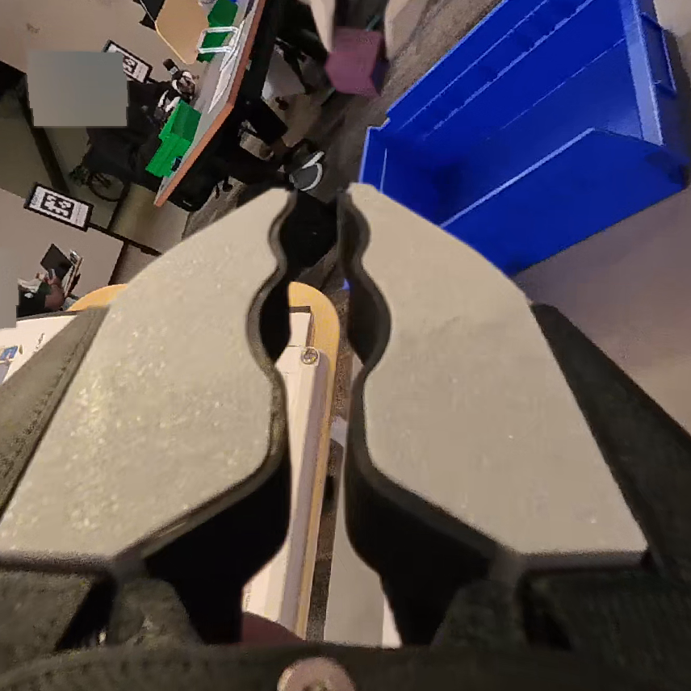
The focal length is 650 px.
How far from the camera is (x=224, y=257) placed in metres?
0.102

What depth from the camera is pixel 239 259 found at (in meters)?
0.102

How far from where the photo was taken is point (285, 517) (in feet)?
0.267

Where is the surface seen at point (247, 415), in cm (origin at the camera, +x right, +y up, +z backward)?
(-1.2, -0.7, -7.9)

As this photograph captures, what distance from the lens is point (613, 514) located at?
71 mm

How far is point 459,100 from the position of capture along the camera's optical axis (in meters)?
0.633

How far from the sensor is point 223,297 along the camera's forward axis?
0.312 ft

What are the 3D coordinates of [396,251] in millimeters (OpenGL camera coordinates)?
(8, 16, -105)

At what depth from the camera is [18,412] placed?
0.078 m

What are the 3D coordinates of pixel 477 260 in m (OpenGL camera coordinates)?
(0.021, 0.014, -0.103)

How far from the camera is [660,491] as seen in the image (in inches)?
2.88

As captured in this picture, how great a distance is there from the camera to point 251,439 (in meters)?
0.076
